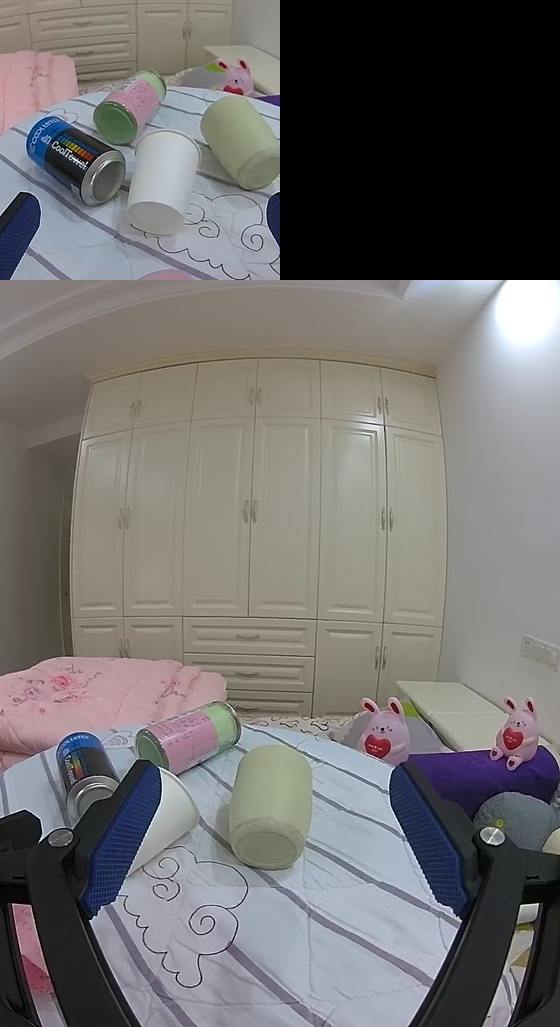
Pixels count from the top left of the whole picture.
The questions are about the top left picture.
Ranking the white paper cup at (162, 181) and the pale green cup at (242, 141) by distance from the camera, which comes out farther?
Answer: That would be the pale green cup.
Could you tell me the width of the pale green cup at (242, 141)?
Answer: The pale green cup at (242, 141): about 2.8 inches.
